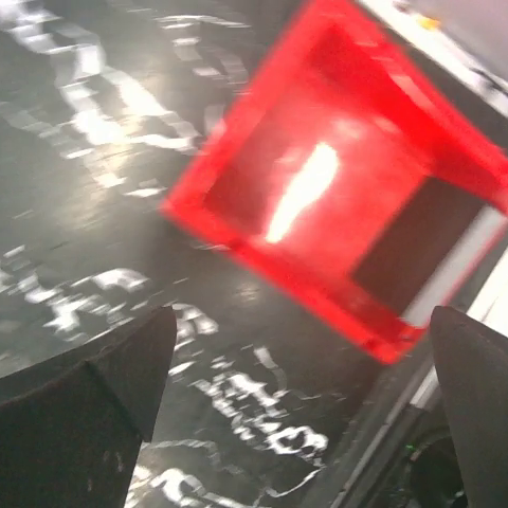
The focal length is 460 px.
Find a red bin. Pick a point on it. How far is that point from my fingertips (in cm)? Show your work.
Where the fingertips would meet: at (284, 313), depth ≈ 14.9 cm
Red bin: at (349, 187), depth ≈ 29.7 cm
Ahead = object depth − fingertip depth = 29.7 − 14.9 = 14.8 cm
Right of the fingertips ≈ 3.4 cm
Down from the fingertips ≈ -6.3 cm
Straight-line distance = √(ahead² + right² + down²) = √(14.8² + 3.4² + (-6.3)²) = 16.4 cm
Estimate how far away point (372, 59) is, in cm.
20.8
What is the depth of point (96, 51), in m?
0.246
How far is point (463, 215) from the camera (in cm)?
27.4
